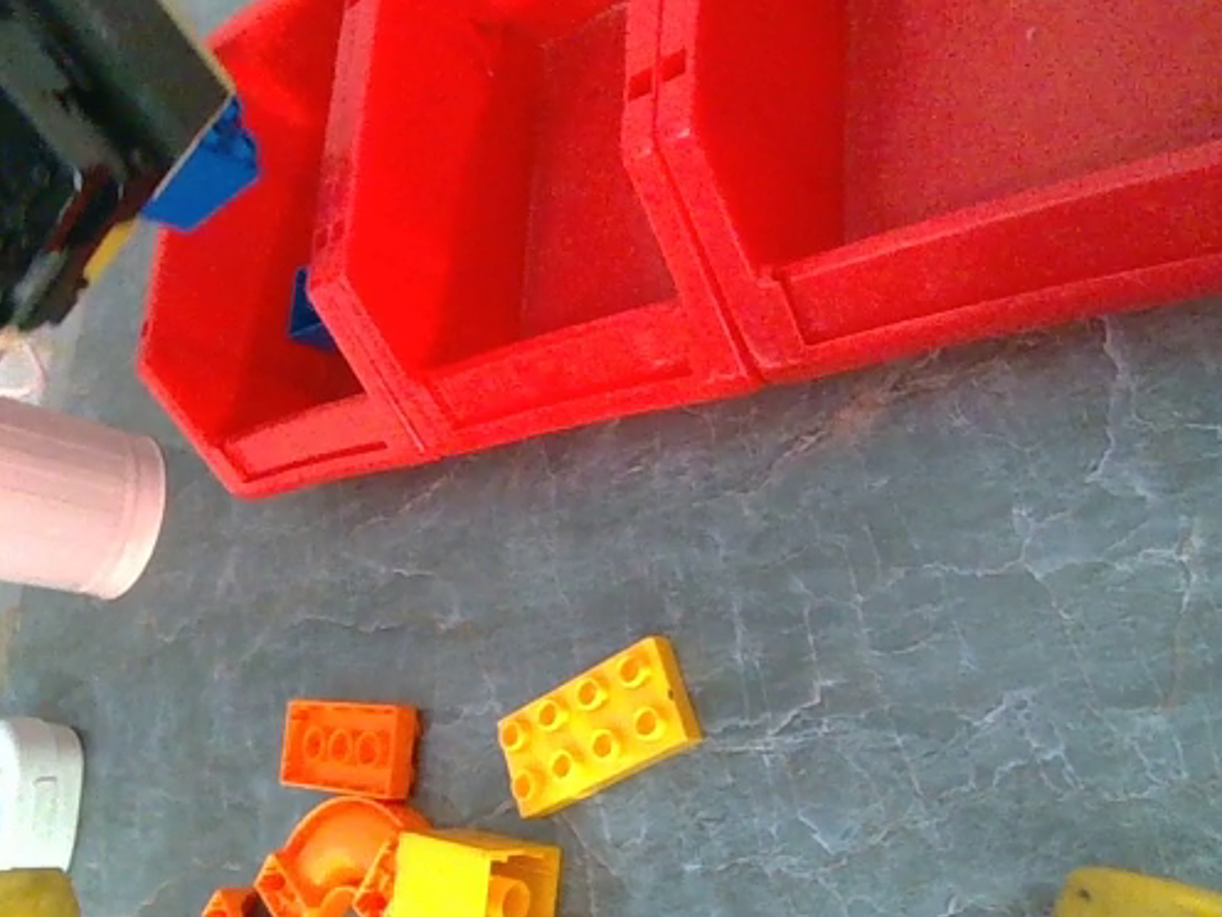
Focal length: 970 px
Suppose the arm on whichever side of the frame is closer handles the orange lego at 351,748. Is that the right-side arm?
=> no
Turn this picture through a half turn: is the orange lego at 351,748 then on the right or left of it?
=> right
